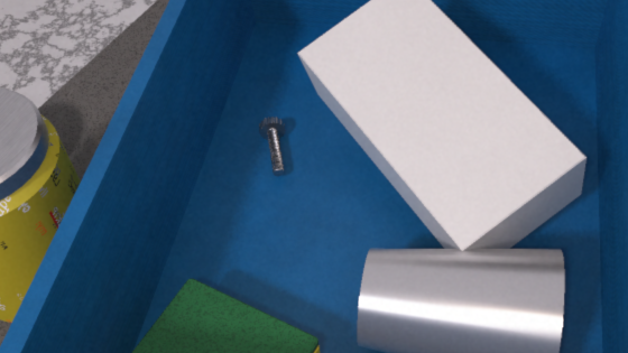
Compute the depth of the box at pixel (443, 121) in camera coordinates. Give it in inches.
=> 18.7 inches
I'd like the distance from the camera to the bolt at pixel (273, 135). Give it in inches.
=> 22.9 inches
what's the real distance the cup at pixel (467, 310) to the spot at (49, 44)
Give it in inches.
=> 70.5 inches
